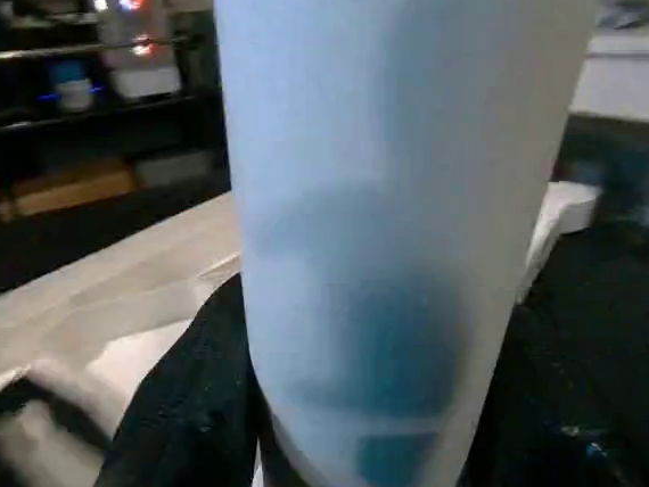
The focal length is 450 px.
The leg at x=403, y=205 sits fifty millimetres from the camera.
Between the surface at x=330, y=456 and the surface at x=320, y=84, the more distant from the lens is the surface at x=330, y=456.
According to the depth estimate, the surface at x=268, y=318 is sixty-four millimetres from the camera.
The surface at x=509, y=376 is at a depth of seventy millimetres.
